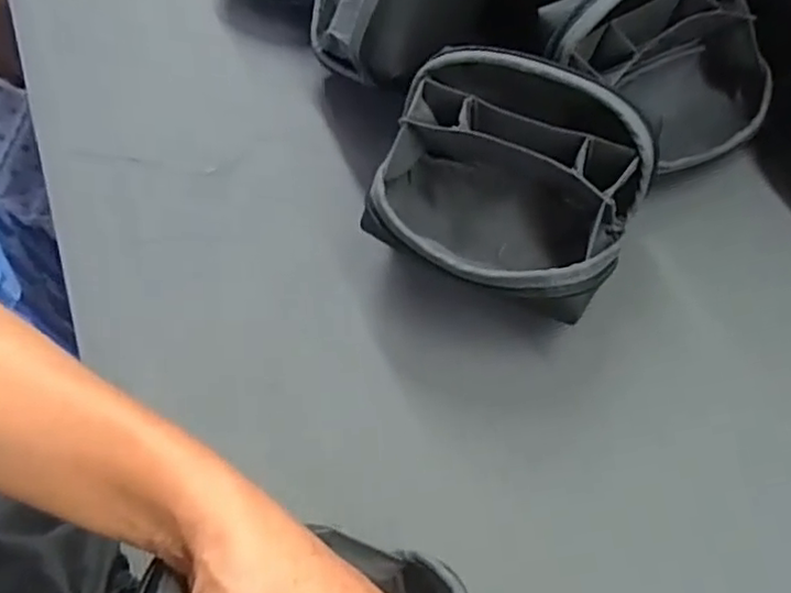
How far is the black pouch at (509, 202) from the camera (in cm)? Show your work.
Edge pixels: (404, 101), (643, 199)
Real size ~ 16.5 cm
Apparent size = sqrt((643 - 404)**2 + (199 - 101)**2) = 258 px
Focal length ~ 690 px
Depth = focal length * real size / apparent size = 690 * 16.5 / 258 = 44.1 cm
